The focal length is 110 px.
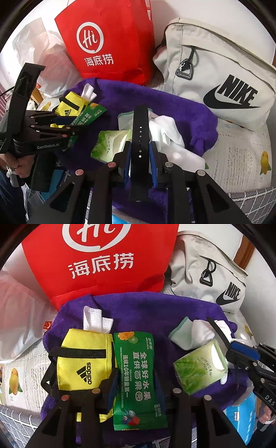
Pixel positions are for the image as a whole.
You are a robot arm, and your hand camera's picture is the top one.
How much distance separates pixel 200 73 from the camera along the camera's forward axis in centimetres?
15.2

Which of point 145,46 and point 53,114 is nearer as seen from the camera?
point 53,114

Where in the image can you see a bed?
(241,155)

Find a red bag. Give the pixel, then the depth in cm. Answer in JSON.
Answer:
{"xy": [110, 43], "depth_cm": 17.4}

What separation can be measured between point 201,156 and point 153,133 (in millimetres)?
80

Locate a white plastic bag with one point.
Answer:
(52, 69)

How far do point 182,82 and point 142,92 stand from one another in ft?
0.279

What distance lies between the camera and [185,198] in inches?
1.70

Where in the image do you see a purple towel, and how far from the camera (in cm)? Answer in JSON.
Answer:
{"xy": [181, 110], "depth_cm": 19.1}

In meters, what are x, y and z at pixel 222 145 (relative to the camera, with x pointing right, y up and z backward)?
(0.159, -0.054, -0.156)

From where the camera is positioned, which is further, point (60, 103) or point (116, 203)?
point (60, 103)

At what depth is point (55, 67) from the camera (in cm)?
23.2

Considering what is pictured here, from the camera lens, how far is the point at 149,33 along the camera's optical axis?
0.187 meters

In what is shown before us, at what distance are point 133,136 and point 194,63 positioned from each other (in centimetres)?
16.0

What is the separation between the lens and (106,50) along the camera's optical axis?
0.628 ft

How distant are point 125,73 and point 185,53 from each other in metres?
0.139

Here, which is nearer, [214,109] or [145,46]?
[214,109]

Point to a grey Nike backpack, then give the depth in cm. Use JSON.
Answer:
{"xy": [215, 77], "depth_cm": 13.8}

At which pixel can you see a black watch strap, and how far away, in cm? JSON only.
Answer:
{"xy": [140, 138], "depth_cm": 12.6}

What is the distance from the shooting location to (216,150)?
0.153 m

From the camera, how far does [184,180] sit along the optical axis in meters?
0.058

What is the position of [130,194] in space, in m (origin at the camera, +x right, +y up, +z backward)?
(-0.009, -0.078, -0.086)

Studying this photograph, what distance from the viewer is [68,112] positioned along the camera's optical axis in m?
0.210
